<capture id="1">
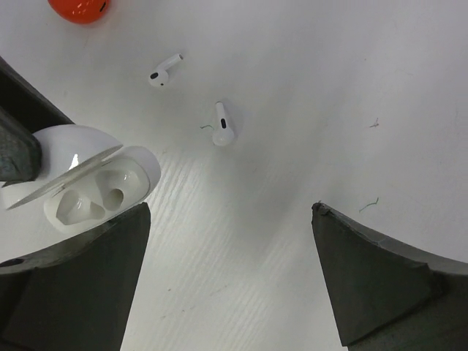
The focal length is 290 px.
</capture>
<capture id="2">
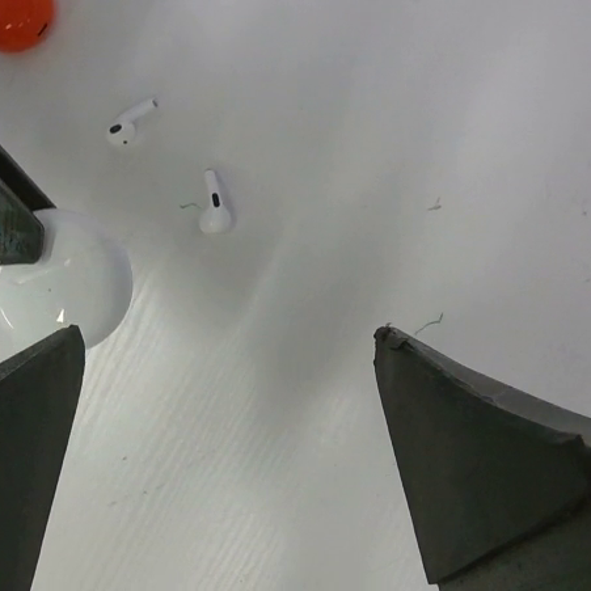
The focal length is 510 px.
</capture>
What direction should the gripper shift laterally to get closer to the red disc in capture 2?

left

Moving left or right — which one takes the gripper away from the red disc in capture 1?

right

